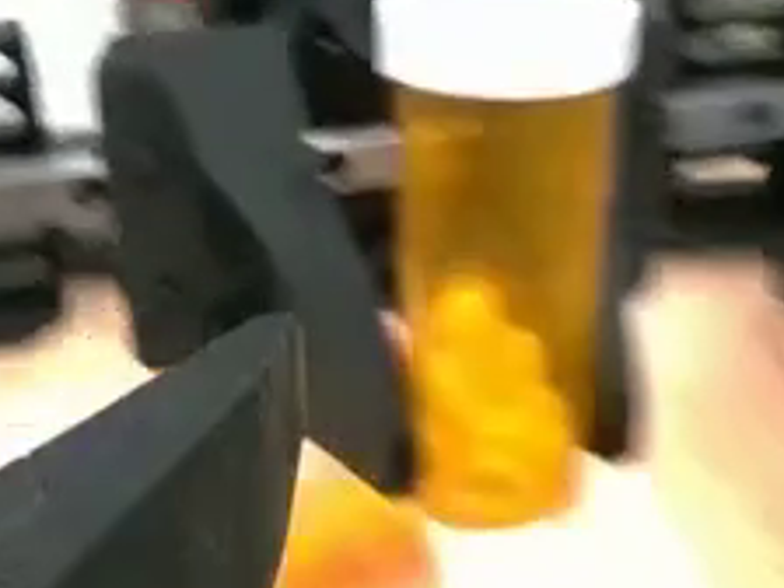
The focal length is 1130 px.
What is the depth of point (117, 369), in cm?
55.3
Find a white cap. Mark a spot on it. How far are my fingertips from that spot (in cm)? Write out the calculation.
Where the fingertips would meet: pixel (596, 357), depth ≈ 10.9 cm
White cap: pixel (488, 36), depth ≈ 11.0 cm
Ahead = object depth - fingertip depth = 11.0 - 10.9 = 0.1 cm
Right of the fingertips ≈ -1.0 cm
Down from the fingertips ≈ -3.1 cm
Total distance = sqrt(ahead^2 + right^2 + down^2) = sqrt(0.1^2 + (-1.0)^2 + (-3.1)^2) = 3.3 cm
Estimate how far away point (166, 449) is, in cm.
7.5
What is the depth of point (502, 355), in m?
0.12
